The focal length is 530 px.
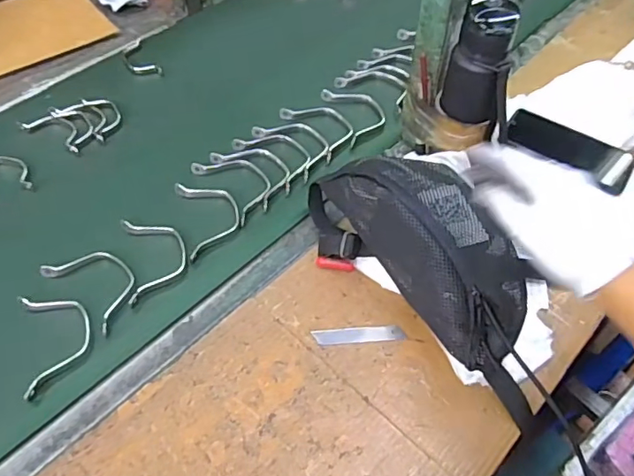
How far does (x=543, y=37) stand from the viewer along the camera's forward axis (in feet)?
3.10

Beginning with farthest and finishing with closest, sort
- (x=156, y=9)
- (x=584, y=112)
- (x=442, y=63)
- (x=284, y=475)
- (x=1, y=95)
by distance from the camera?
(x=156, y=9) → (x=1, y=95) → (x=584, y=112) → (x=442, y=63) → (x=284, y=475)

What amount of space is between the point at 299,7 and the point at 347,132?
35.7cm

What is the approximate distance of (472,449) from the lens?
0.53 metres

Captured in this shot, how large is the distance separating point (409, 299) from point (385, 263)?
5.0 cm

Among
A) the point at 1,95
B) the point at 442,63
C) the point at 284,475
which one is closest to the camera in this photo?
the point at 284,475

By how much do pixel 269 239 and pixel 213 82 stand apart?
1.151 feet

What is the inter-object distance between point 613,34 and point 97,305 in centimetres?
96.2

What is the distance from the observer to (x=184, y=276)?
642mm

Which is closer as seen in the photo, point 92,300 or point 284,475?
point 284,475

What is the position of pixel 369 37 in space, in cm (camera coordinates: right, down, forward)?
(9.3, -35.7, 94.6)

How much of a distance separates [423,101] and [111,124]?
1.522ft

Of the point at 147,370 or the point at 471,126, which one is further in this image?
the point at 471,126

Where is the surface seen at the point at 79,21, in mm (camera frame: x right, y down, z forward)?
(-433, -393, 965)

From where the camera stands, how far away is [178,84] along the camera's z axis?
34.24 inches

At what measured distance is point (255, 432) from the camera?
537 millimetres

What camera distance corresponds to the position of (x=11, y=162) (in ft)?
2.44

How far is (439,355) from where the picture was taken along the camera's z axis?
58.5 centimetres

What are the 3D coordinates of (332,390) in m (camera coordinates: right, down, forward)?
(0.016, 0.162, 0.565)

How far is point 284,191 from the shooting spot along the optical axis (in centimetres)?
71.5

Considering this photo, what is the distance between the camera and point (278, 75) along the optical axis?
90.2 cm

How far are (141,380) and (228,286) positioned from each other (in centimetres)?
14.4

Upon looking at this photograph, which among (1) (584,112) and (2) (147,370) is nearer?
(2) (147,370)
